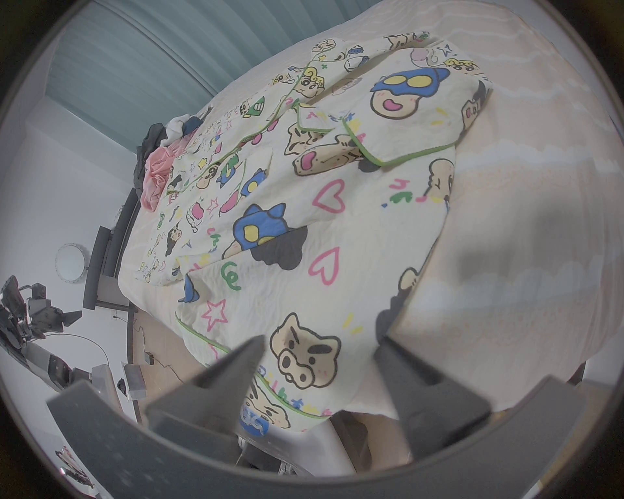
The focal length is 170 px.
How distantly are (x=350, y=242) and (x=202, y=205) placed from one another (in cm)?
21.0

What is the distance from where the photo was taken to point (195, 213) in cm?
20.3

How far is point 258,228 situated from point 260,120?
19.8cm

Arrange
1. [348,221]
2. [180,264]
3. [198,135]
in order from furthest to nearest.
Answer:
[198,135] > [180,264] > [348,221]

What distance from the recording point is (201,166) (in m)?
0.252

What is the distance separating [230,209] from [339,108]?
0.142 meters

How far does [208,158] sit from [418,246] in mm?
336

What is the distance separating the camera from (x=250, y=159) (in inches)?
6.42

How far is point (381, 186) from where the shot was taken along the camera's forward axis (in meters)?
0.086

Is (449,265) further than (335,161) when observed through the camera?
No

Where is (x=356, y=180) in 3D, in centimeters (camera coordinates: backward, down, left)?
(-9.1, -4.0, -2.6)

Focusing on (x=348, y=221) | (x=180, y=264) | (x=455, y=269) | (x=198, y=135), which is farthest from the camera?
(x=198, y=135)

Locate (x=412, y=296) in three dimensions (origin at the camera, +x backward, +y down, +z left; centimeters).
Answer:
(-7.2, 2.2, -4.8)

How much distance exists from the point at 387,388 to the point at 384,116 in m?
0.148

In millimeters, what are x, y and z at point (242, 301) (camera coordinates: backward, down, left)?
(-123, 41, 54)

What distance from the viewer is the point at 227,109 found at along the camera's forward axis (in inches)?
16.07

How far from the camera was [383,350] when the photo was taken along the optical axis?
0.070 m

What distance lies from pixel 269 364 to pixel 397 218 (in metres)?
0.122

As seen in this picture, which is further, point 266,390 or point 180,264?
point 180,264

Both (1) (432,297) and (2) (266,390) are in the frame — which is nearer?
(1) (432,297)

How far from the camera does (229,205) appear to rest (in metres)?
0.158

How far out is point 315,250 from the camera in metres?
0.100

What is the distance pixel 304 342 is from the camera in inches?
3.58
